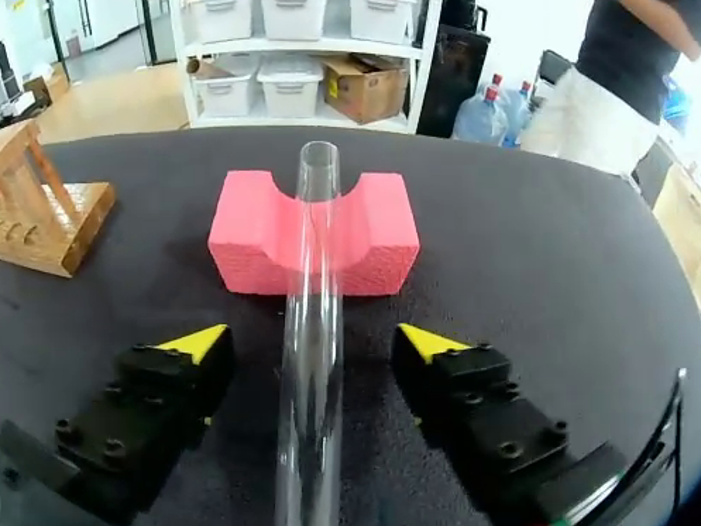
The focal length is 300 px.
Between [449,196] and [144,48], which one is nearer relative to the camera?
[449,196]

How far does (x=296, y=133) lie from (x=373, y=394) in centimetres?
19.2

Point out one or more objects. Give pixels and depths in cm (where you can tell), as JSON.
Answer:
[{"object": "light wooden test-tube rack", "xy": [17, 196]}, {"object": "black table", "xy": [566, 261], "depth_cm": 16.8}, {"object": "clear glass test tube", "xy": [313, 319]}, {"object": "pink foam block", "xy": [375, 240], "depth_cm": 10.9}]

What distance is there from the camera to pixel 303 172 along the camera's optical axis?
12.6cm

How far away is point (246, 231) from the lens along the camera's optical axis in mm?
105

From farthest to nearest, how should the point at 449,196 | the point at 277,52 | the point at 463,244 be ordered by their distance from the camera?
1. the point at 277,52
2. the point at 449,196
3. the point at 463,244

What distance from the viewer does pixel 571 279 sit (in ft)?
0.521

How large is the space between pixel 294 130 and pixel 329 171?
11.6 centimetres

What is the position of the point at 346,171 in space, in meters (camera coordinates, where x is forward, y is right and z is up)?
(0.191, -0.002, 0.061)

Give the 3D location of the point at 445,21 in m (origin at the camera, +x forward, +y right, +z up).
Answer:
(1.095, 0.529, 1.196)

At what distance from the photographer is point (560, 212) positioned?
0.199 meters

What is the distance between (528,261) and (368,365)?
0.119m

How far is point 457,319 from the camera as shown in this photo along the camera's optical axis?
0.136 meters

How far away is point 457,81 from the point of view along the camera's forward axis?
1.288 meters

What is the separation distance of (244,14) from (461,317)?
1.347 meters

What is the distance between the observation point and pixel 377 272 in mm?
123

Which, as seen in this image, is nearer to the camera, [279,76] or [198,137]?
[198,137]

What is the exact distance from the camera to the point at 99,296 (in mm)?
114
